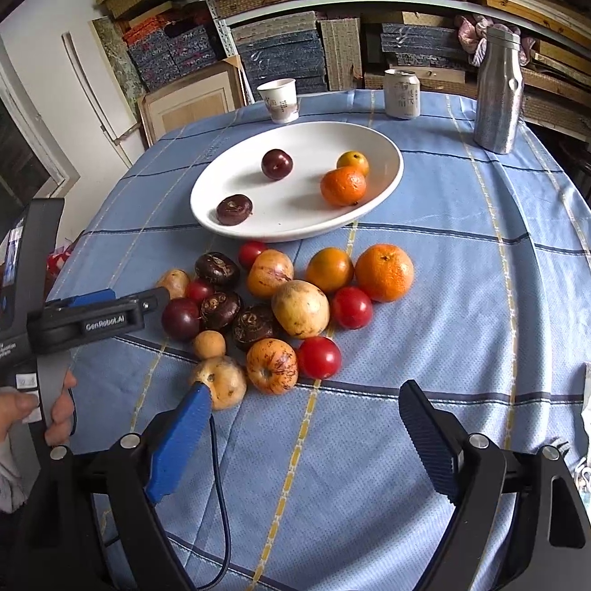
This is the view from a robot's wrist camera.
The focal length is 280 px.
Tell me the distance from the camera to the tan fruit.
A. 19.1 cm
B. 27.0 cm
A.
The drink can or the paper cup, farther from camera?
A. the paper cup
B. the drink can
A.
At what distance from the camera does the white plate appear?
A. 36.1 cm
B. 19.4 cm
A.
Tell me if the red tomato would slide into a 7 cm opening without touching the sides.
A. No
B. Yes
B.
